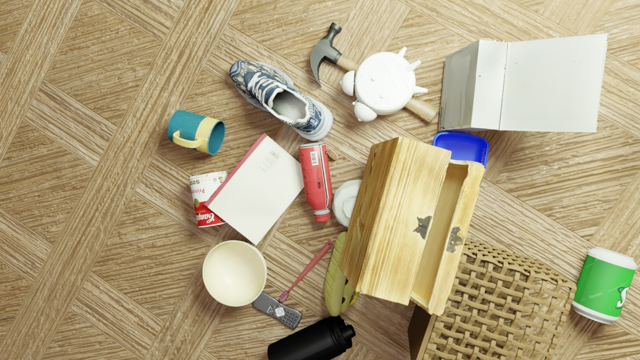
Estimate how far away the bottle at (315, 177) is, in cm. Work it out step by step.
Edge pixels: (311, 142), (324, 221)
True size across the line of sight ≈ 18.0 cm
Size in pixels = √((324 − 311)² + (221 − 142)²) = 80 px
Focal length ≈ 460 px
Depth = focal length × true size / size in pixels = 460 × 18.0 / 80 = 103.5 cm
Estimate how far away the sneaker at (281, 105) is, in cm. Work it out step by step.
Edge pixels: (231, 65), (331, 129)
True size across the line of sight ≈ 25.8 cm
Size in pixels = √((331 − 231)² + (129 − 65)²) = 119 px
Depth = focal length × true size / size in pixels = 460 × 25.8 / 119 = 99.7 cm
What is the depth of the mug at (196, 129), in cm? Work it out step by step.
Edge pixels: (168, 123), (223, 140)
True size across the line of sight ≈ 13.1 cm
Size in pixels = √((223 − 168)² + (140 − 123)²) = 58 px
Depth = focal length × true size / size in pixels = 460 × 13.1 / 58 = 103.9 cm
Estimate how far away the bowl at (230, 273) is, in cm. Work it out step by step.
Edge pixels: (234, 240), (234, 307)
True size across the line of sight ≈ 15.6 cm
Size in pixels = 307 − 240 = 67 px
Depth = focal length × true size / size in pixels = 460 × 15.6 / 67 = 107.1 cm
